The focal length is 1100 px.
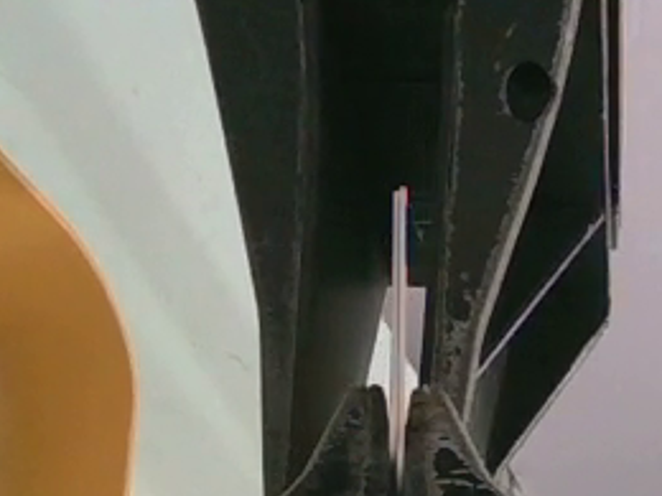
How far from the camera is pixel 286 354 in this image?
0.580ft

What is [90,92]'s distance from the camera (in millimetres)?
418

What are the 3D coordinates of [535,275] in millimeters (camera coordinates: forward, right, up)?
(194, 37, -5)

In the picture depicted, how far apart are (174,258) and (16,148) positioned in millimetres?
91

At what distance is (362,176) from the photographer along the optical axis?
199 millimetres

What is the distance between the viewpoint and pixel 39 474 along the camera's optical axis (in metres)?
0.266

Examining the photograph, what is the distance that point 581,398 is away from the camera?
0.789 m

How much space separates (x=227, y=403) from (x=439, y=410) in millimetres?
296

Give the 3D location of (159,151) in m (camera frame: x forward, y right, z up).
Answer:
(0.456, -0.069, 0.039)

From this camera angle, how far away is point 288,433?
0.175 m

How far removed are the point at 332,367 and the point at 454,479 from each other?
8.5cm

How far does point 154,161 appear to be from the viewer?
0.449 metres

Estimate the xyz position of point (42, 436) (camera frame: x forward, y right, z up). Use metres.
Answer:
(0.273, -0.070, -0.046)

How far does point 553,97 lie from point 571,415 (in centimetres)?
66.8

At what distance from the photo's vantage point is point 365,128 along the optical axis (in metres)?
0.197

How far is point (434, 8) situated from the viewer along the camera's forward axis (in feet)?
0.604
